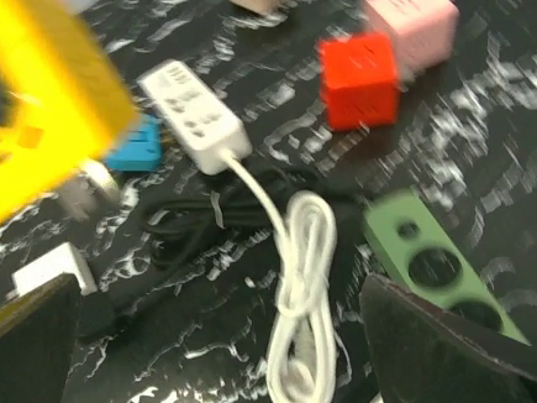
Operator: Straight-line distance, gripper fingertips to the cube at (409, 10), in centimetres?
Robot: approximately 39.9 cm
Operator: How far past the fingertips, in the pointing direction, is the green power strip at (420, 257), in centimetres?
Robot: approximately 12.4 cm
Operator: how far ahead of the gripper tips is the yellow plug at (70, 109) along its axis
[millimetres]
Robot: approximately 48 mm
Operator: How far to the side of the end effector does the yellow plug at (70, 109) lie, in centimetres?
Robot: left by 4.9 cm
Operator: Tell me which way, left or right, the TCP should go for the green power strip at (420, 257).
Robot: right
